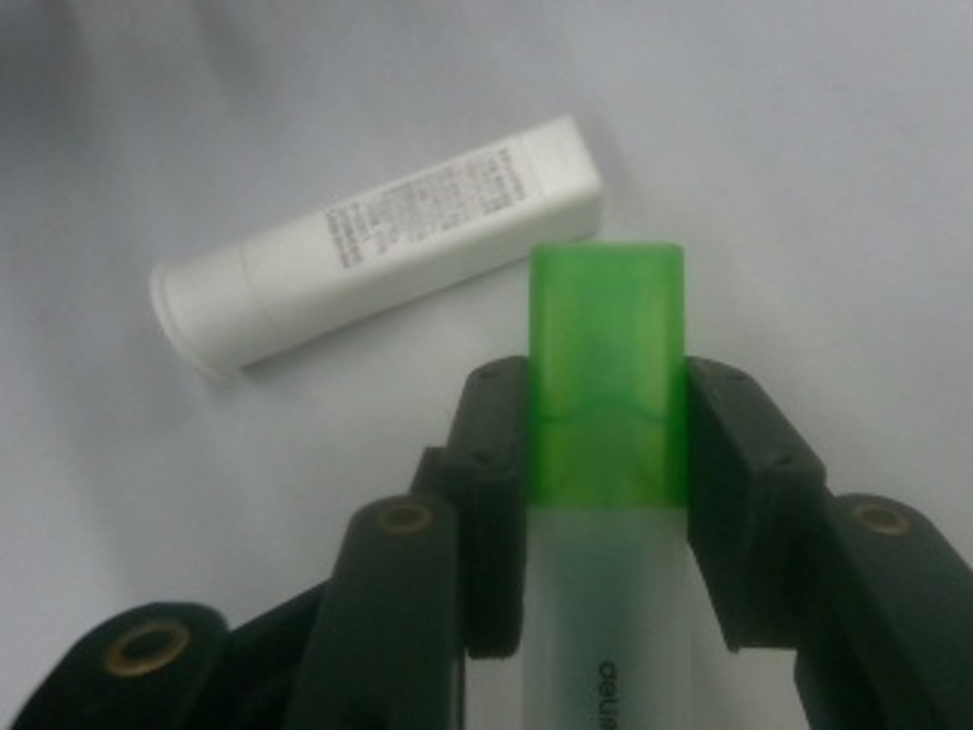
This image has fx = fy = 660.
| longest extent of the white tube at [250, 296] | 88 mm. |
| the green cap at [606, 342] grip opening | 19 mm. |
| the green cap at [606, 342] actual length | 32 mm. |
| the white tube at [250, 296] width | 23 mm. |
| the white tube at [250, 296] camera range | 127 mm. |
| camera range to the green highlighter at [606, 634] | 79 mm. |
